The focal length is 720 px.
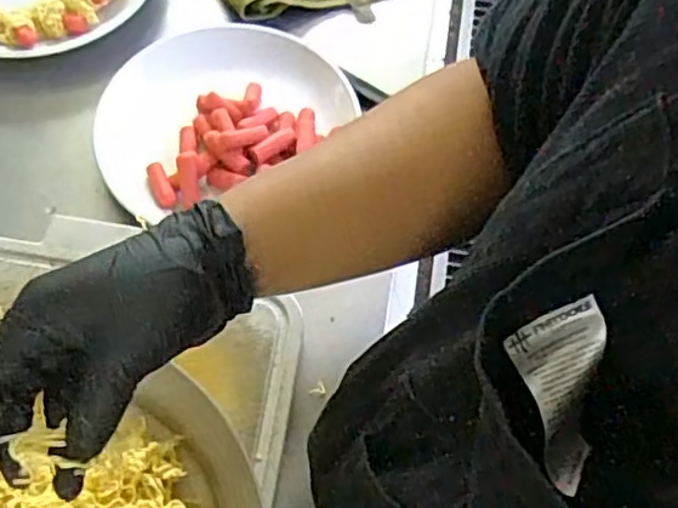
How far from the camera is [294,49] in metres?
0.719

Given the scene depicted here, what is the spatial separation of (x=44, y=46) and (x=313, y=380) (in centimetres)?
41.9

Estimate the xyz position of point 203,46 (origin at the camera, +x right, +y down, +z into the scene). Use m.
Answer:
(-0.131, -0.192, 0.702)

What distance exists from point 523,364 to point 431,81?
0.228 metres

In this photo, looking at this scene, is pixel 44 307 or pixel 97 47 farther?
pixel 97 47

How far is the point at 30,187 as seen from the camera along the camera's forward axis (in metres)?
0.650

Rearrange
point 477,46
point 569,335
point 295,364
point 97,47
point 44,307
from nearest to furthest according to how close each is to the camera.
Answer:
point 569,335
point 44,307
point 477,46
point 295,364
point 97,47

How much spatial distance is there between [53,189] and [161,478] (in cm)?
31.4

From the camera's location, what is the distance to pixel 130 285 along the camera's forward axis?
1.018 ft

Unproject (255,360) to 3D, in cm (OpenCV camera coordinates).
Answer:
(-6.5, 8.4, 54.6)

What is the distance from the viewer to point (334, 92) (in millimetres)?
678

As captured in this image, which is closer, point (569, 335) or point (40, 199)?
point (569, 335)

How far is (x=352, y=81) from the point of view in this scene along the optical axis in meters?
0.701

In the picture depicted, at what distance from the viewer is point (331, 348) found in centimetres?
57.9

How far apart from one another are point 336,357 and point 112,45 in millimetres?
391

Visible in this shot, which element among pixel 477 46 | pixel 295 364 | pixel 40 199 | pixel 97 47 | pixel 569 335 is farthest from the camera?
pixel 97 47

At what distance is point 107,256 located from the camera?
31.8 centimetres

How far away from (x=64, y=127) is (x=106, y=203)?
89mm

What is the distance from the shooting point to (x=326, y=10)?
30.23 inches

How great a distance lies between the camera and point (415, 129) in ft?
1.290

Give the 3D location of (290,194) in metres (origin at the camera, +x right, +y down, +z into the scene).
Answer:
(-0.025, -0.027, 0.358)

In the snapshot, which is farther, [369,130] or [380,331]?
[380,331]

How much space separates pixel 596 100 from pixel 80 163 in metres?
0.493
